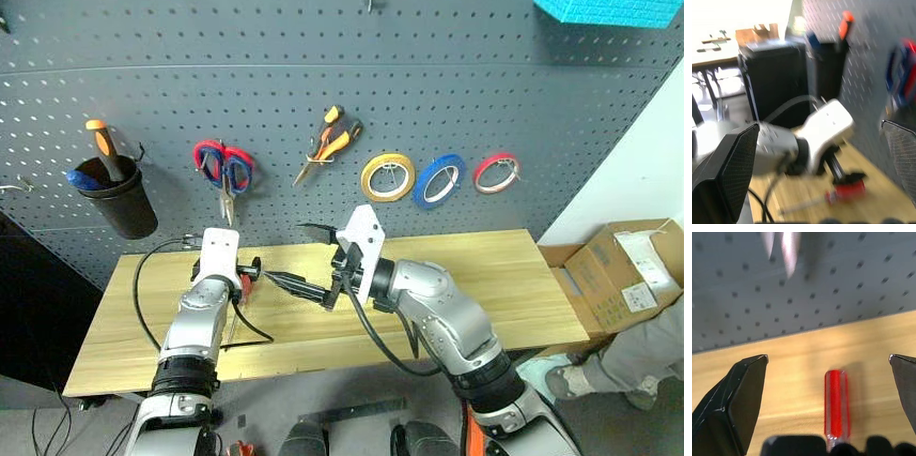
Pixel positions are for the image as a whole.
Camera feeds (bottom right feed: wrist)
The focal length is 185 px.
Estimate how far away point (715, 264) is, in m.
0.145
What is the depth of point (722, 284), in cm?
16.1
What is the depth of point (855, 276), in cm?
16.5
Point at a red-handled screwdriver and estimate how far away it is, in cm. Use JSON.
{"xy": [836, 402], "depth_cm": 16.9}
